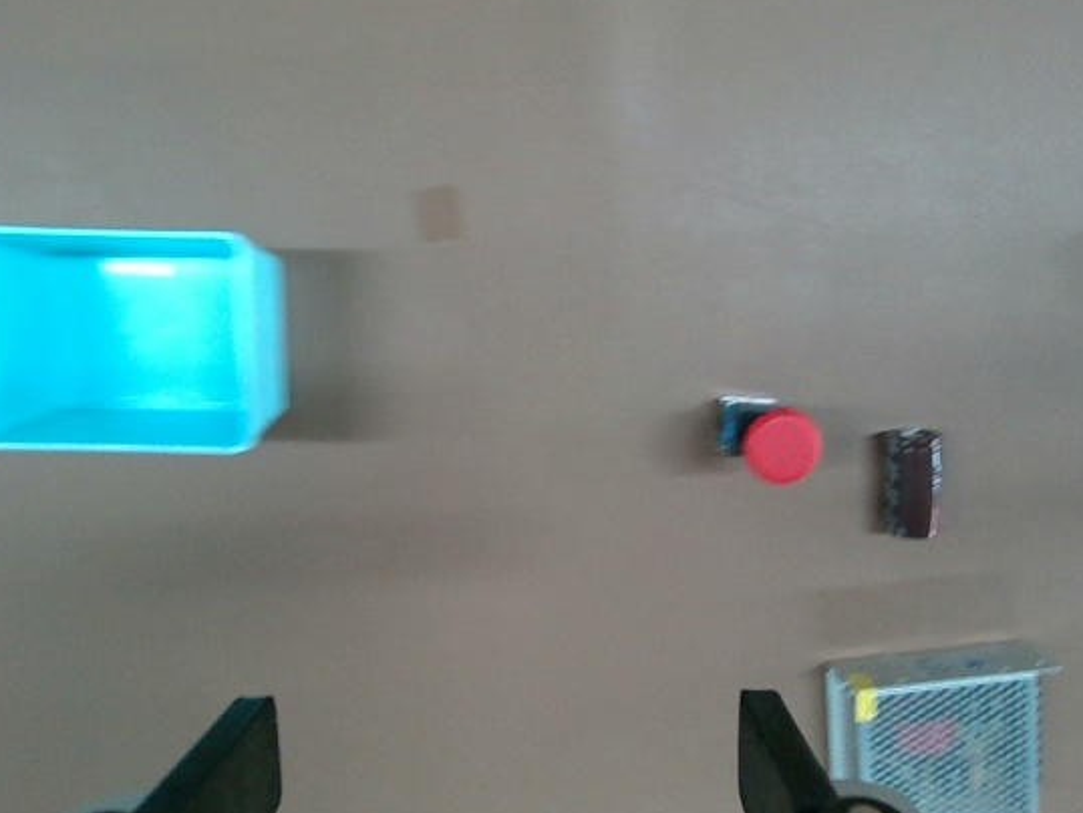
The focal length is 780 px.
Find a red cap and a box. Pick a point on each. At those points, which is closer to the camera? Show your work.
Red cap: at (782, 443), depth ≈ 38.8 cm
Box: at (83, 339), depth ≈ 44.3 cm
Comparison: 38.8 < 44.3
Closer to the camera: red cap
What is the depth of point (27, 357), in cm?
41.9
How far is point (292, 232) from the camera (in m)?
0.44
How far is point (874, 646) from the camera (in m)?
0.49
